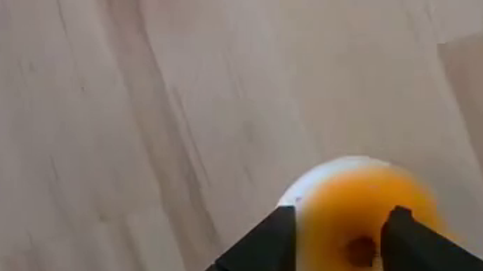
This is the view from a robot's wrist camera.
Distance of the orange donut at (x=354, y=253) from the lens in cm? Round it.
11cm

